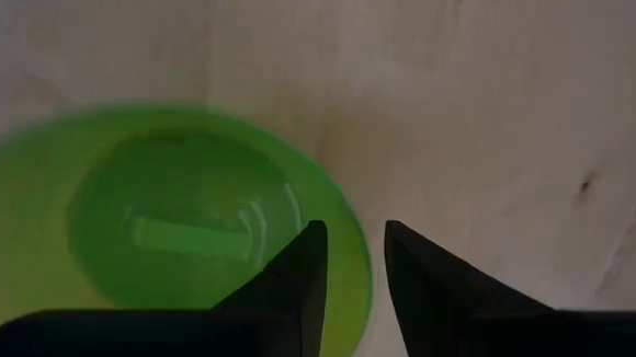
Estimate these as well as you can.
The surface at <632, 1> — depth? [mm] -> ~147 millimetres
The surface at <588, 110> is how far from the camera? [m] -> ~0.160 metres
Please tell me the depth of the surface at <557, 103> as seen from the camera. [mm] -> ~156 millimetres
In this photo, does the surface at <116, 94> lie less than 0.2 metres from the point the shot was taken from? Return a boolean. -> true
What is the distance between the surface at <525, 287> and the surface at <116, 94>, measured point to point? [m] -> ~0.211 metres
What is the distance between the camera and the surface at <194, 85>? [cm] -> ~12.6 centimetres
